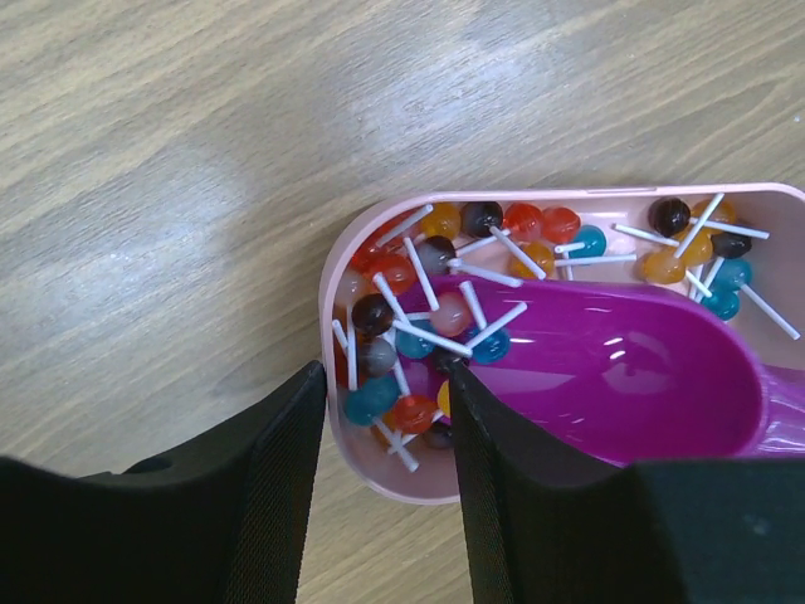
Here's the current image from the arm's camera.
How far are the pincers' tips from the magenta scoop? Round it. Tell me briefly. -> About 8 cm straight-line.
In the direction the fingers point, how far is the shallow pink tray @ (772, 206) ahead of the jaws? Round it. Tell me briefly. -> That'd be 7 cm.
lateral delta fingertips to the shallow pink tray
Round it. Tell me briefly. -> About 15 cm to the right, I think.
